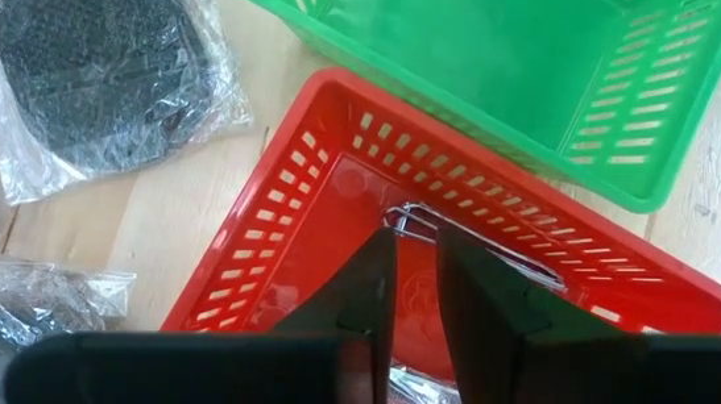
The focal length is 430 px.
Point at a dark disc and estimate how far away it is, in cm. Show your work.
Location: (106, 62)
Endpoints: (11, 87), (191, 20)
Size in pixels = sqrt((191 - 11)**2 + (87 - 20)**2) = 192 px
True size ~ 7.3 cm
Distance = focal length * true size / size in pixels = 430 * 7.3 / 192 = 16.3 cm
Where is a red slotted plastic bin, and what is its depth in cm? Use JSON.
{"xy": [363, 155], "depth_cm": 17.7}
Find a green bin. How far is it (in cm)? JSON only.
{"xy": [547, 34], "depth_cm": 19.6}
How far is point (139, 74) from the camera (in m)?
0.168
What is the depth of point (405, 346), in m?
0.174
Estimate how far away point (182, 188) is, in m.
0.174
